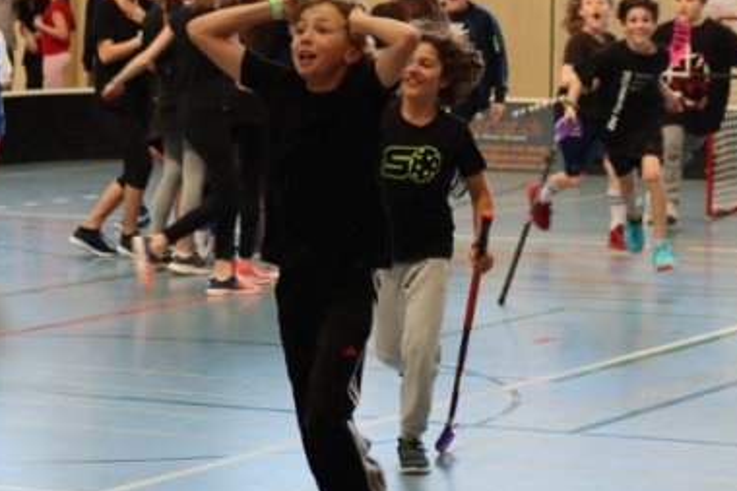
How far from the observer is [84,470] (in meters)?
8.38

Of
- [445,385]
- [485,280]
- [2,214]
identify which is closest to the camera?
[445,385]

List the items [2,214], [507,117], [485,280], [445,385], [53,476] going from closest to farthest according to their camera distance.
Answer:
[53,476] < [445,385] < [485,280] < [2,214] < [507,117]

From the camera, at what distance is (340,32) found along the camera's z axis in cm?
659

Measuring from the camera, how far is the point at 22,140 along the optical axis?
2364cm

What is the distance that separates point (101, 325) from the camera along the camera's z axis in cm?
1231

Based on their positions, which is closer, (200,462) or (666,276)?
(200,462)

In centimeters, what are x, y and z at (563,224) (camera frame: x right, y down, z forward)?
(148, -16, 1787)

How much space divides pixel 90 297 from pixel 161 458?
16.3 ft

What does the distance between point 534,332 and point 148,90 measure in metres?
4.47

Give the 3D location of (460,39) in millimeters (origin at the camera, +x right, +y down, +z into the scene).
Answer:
(335, -748, 8579)

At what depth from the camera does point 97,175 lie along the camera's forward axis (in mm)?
22387

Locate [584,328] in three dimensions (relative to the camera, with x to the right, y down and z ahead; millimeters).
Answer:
(1116, 431, 12145)

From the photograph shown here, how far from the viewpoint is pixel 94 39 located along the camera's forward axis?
1626cm

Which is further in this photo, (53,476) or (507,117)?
(507,117)

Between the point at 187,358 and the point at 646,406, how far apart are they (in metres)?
2.43

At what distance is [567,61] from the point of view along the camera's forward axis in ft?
52.9

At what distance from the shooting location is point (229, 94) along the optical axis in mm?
13684

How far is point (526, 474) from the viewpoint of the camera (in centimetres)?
828

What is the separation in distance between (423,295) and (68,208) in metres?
10.9

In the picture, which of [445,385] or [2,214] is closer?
[445,385]

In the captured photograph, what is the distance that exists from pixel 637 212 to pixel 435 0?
9.90 feet

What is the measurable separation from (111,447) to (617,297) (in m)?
5.23
